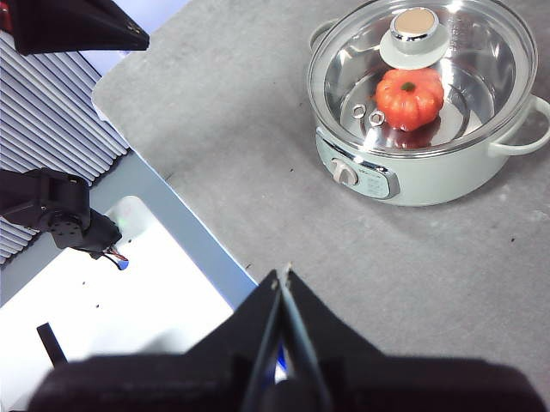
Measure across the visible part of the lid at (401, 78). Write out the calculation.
Actual span ≈ 23.6 cm
Edges: (308, 78), (533, 78)
Apparent span = 533 - 308 = 225 px
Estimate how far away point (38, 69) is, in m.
1.223
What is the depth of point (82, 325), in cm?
56.2
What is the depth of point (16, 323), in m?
0.595
